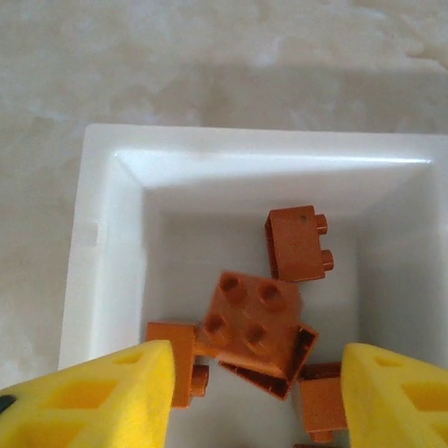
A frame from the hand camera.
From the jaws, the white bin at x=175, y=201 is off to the left as seen in the photo.
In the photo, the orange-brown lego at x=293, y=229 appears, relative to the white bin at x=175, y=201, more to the right.
